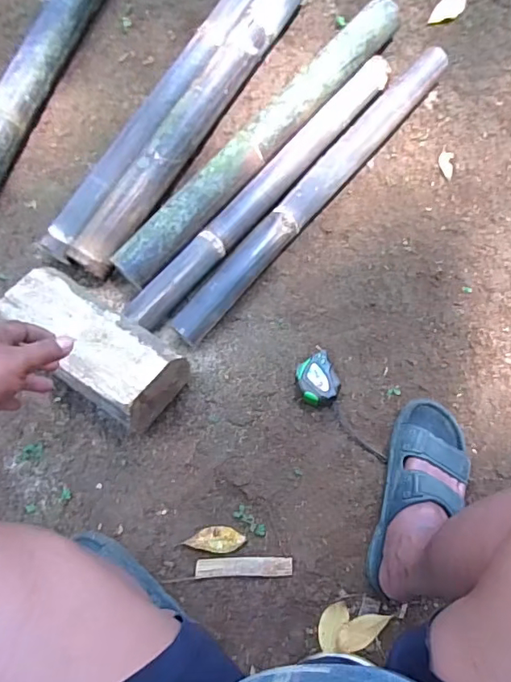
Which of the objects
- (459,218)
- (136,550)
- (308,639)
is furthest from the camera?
(459,218)

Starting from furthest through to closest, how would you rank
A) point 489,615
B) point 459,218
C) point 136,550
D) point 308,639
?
point 459,218 → point 136,550 → point 308,639 → point 489,615

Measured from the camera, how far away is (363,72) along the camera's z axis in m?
0.954

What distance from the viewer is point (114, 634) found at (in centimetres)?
38.2

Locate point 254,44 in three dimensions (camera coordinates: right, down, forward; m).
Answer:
(0.006, -0.542, 0.991)

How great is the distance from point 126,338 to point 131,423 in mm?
123

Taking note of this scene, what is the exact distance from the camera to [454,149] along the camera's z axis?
937mm

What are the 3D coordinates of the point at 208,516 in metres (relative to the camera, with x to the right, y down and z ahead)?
(-0.069, 0.276, 0.777)

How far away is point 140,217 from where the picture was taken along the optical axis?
36.34 inches

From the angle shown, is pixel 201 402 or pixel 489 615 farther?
pixel 201 402

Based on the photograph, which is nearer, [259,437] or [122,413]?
[122,413]

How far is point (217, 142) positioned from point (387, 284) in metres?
0.434

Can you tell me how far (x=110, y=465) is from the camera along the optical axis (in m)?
0.828

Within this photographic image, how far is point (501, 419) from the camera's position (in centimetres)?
76.2

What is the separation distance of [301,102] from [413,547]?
0.760 meters

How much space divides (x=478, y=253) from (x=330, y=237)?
26.1cm

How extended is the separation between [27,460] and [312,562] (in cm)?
48.3

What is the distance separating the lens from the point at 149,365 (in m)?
0.728

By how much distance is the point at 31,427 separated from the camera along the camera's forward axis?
859mm

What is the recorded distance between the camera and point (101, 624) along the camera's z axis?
38.1 centimetres

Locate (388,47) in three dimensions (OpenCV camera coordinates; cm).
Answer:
(26.7, -56.5, 101.1)

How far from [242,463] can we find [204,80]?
684 millimetres
